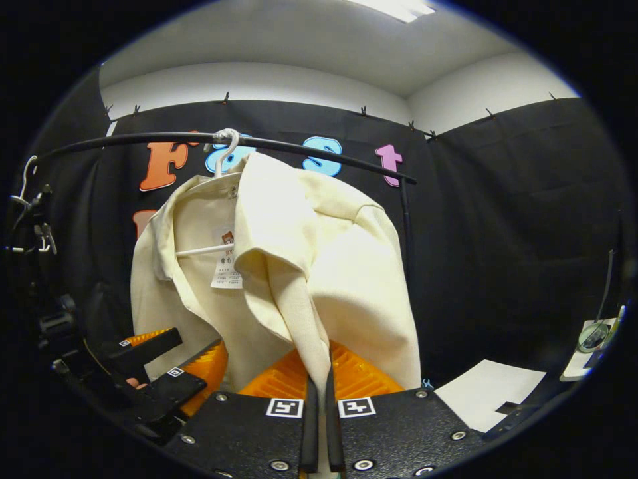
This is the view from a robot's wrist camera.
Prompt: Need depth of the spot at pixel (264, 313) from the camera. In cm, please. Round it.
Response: 12

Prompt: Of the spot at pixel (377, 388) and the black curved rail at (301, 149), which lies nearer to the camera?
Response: spot at pixel (377, 388)

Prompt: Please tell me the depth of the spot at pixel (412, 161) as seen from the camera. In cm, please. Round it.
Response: 111

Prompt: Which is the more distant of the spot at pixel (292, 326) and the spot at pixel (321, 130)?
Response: spot at pixel (321, 130)

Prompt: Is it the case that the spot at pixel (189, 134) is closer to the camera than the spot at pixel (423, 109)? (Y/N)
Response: Y

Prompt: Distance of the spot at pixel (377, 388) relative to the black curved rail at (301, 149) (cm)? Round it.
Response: 36

